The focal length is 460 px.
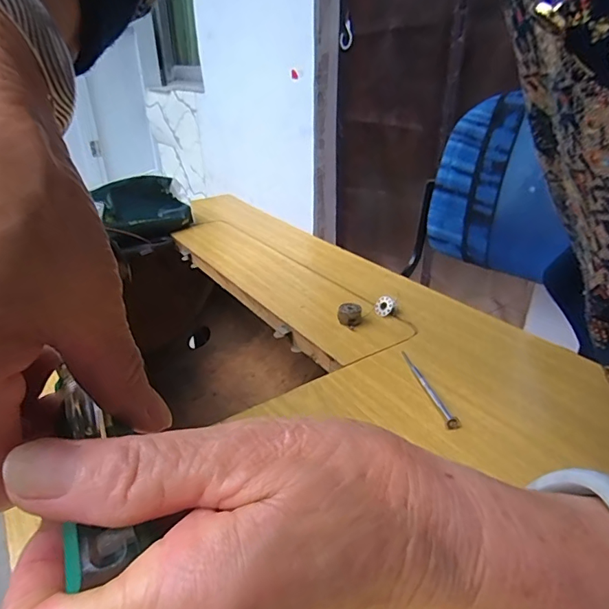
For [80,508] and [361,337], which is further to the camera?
[361,337]

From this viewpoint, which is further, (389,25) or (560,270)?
(389,25)

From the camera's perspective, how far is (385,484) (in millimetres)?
126

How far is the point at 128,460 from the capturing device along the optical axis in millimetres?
114

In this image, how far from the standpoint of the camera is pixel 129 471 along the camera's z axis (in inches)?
4.42

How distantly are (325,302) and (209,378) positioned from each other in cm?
27.6

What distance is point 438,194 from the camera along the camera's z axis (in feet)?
3.414

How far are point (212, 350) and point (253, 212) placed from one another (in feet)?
0.790

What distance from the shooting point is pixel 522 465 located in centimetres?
28.8

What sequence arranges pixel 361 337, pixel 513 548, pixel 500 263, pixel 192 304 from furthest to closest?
pixel 500 263, pixel 192 304, pixel 361 337, pixel 513 548

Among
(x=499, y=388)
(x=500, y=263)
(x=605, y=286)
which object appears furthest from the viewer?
(x=500, y=263)

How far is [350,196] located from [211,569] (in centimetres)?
170.8

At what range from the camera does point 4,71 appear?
0.371ft

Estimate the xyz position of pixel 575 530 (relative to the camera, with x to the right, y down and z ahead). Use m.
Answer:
(0.084, 0.070, 0.141)

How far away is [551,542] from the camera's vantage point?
13.6 centimetres

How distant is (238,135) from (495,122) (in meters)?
1.194

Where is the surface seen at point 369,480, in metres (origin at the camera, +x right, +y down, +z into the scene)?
(0.018, 0.049, 0.124)

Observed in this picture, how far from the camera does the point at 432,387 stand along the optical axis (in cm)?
35.6

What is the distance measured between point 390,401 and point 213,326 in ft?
1.547

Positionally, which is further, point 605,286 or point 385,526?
point 605,286

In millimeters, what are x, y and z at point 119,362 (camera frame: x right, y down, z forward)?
(-60, 19, 144)

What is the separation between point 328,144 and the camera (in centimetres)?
167.4

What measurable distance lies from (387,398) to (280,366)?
29.8 centimetres
